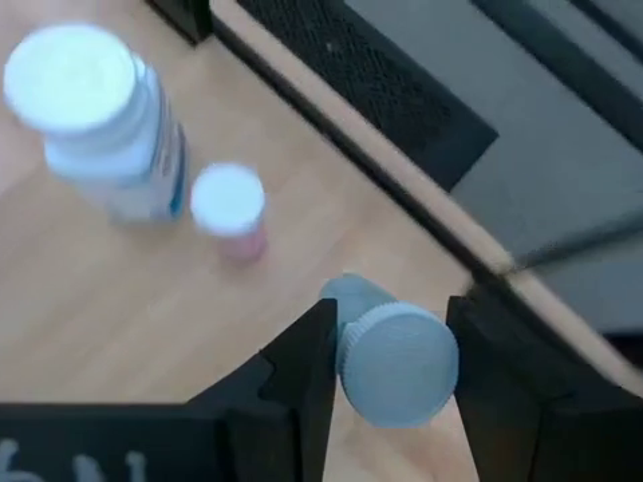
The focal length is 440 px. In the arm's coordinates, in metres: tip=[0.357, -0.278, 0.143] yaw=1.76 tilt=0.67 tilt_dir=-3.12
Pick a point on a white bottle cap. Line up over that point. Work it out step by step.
White bottle cap: at (228, 194)
Where the gripper would land: (391, 316)
Error right in the picture ≈ -0.050 m
Error up in the picture ≈ 0.049 m
Picture right, in the arm's axes = (cos(yaw), sin(yaw)) = (cos(1.76), sin(1.76)) = (-0.188, 0.982)
Picture up, in the arm's axes = (-sin(yaw), cos(yaw)) = (-0.982, -0.188)
Move = error right · picture right + error up · picture up = -0.050 · (-0.188, 0.982) + 0.049 · (-0.982, -0.188) = (-0.039, -0.058) m
Goal = tip + move = (0.357, -0.278) + (-0.039, -0.058) = (0.318, -0.336) m
Length of the move = √((-0.039)² + (-0.058)²) = 0.070 m
Lined up before moving (within 0.02 m)? 0.070 ≥ 0.02, so no
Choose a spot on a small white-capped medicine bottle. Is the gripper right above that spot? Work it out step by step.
Small white-capped medicine bottle: at (82, 89)
Where the gripper would land: (391, 316)
Error right in the picture ≈ -0.094 m
Error up in the picture ≈ 0.073 m
Picture right, in the arm's axes = (cos(yaw), sin(yaw)) = (cos(1.76), sin(1.76)) = (-0.188, 0.982)
Picture up, in the arm's axes = (-sin(yaw), cos(yaw)) = (-0.982, -0.188)
Move = error right · picture right + error up · picture up = -0.094 · (-0.188, 0.982) + 0.073 · (-0.982, -0.188) = (-0.054, -0.106) m
Goal = tip + move = (0.357, -0.278) + (-0.054, -0.106) = (0.303, -0.384) m
Length of the move = √((-0.054)² + (-0.106)²) = 0.119 m
Lined up (within 0.02 m)? 0.119 ≥ 0.02, so no
